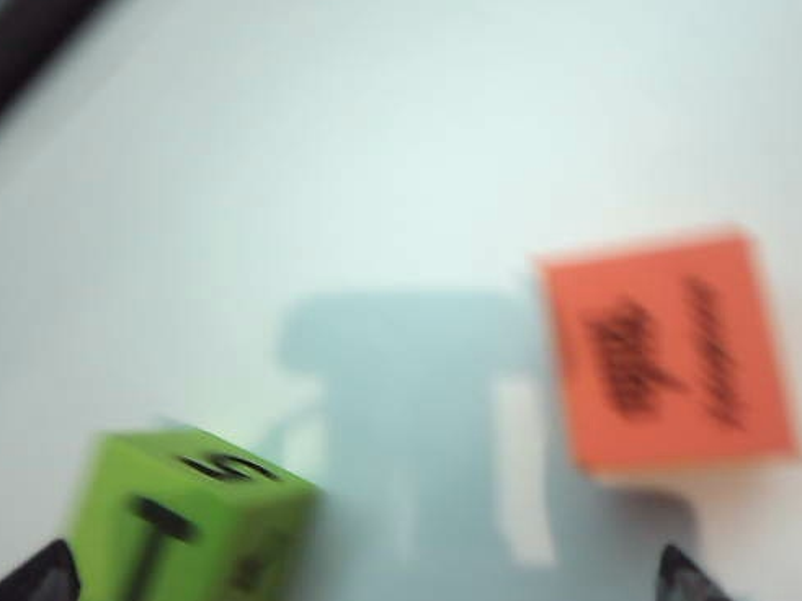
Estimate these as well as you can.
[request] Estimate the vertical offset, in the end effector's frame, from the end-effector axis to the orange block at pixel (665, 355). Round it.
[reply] down: 2 cm
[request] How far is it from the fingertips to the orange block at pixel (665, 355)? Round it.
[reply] 10 cm
